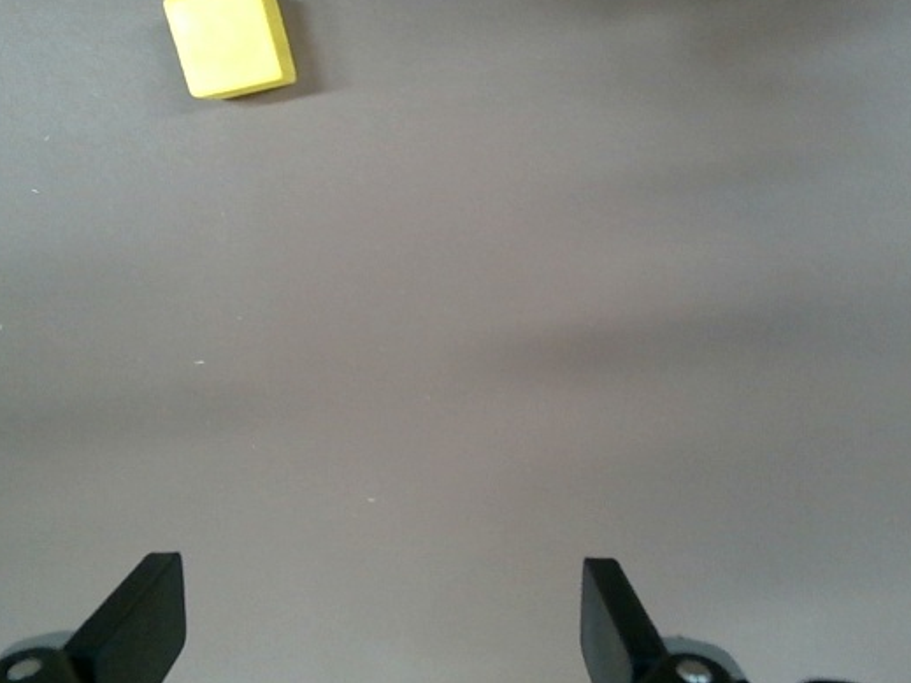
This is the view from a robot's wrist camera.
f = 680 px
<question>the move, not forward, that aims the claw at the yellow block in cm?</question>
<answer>Move the gripper 8.9 centimetres left and 18.6 centimetres up.</answer>
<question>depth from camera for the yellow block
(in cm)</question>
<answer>Roughly 33.5 centimetres from the viewpoint.</answer>
